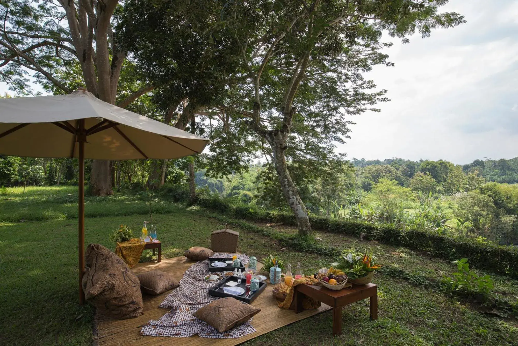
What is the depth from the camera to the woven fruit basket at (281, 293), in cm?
351.6
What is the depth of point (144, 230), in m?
4.973
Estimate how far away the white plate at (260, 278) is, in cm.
408.6
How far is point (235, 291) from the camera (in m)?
3.578
